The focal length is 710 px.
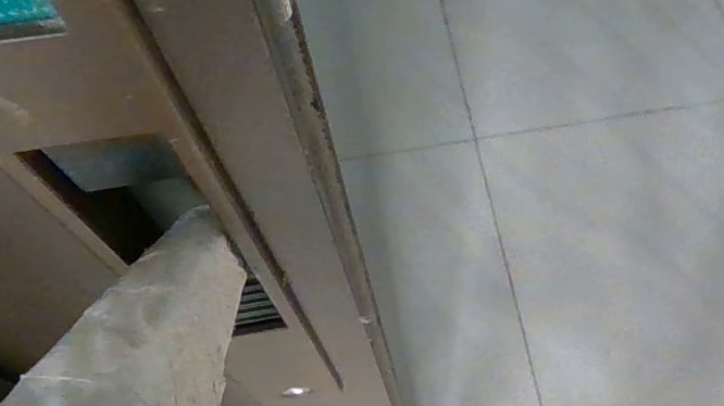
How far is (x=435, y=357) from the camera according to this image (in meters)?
1.17

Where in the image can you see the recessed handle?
(99, 184)

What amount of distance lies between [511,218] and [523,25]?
1.397 ft

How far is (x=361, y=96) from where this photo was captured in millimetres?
1385

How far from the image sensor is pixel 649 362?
1134 mm

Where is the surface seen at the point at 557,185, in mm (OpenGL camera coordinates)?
(358, 34, -1262)

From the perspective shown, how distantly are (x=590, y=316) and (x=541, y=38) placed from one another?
574mm

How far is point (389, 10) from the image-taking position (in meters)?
1.46

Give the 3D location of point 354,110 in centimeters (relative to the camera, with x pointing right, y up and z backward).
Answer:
(-0.8, 17.5, -137.6)

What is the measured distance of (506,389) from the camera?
1.13 m

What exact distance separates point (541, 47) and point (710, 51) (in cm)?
34.1

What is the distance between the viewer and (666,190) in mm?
1242

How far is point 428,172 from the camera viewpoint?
51.21 inches

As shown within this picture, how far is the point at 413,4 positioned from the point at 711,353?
0.89 meters

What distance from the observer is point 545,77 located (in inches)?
53.47
